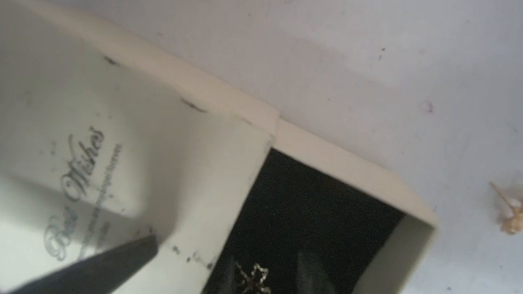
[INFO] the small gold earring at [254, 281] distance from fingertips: 2.0 centimeters
